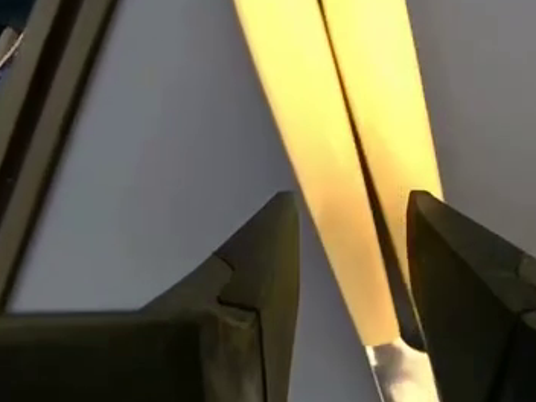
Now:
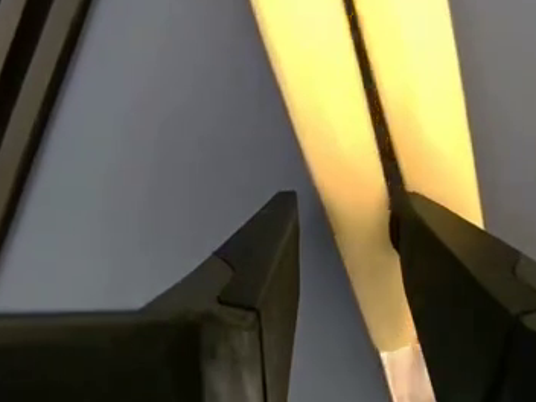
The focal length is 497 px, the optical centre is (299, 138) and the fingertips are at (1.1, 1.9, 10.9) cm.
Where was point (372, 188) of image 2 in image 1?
[355, 189]
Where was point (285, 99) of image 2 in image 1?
[278, 118]
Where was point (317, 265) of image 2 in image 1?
[309, 265]
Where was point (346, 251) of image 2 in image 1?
[332, 251]
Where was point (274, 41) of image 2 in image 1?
[268, 70]
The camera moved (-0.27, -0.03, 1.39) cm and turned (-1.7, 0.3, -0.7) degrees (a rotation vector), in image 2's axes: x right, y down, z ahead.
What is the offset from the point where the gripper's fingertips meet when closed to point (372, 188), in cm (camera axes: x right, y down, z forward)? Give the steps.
In image 1: (355, 189)
Lens distortion: small
Without the rotation = (355, 189) rotated by (1.7, -0.3, 0.7) degrees = (352, 175)
Shift in x = 352 - 372 = -20 px
Pixels from centre = 352 - 299 = 53 px
Depth = (focal length * move right - pixels from centre * move ahead) / shift = (497 * (-0.27) - 53 * 1.39) / (-20) = (-134.19 - 73.67) / (-20) = -207.86 / (-20) = 10.4 cm
Right of the camera = (x - centre x) * depth / focal length = (372 - 299) * 10.4 / 497 = 1.5 cm
Down from the camera = (y - centre y) * depth / focal length = (188 - 138) * 10.4 / 497 = 1.0 cm
From the fingertips = (right, down, depth) - fingertips = (1.5, 1.0, 10.4) - (1.1, 1.9, 10.9) = (0.4, -0.9, -0.5) cm
Between the fingers? yes
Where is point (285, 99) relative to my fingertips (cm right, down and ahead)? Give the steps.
In image 1: (278, 118)
Lens distortion: small
Without the rotation = (278, 118) rotated by (1.7, -0.3, 0.7) degrees = (276, 103)
Shift in x = 276 - 285 = -9 px, too small to triangulate
Depth ~ 10.6 cm
Right of the camera = (x - centre x) * depth / focal length = (285 - 299) * 10.6 / 497 = -0.3 cm
Down from the camera = (y - centre y) * depth / focal length = (99 - 138) * 10.6 / 497 = -0.8 cm
From the fingertips = (right, down, depth) - fingertips = (-0.3, -0.8, 10.6) - (1.1, 1.9, 10.9) = (-1.4, -2.7, -0.3) cm
Between the fingers? no
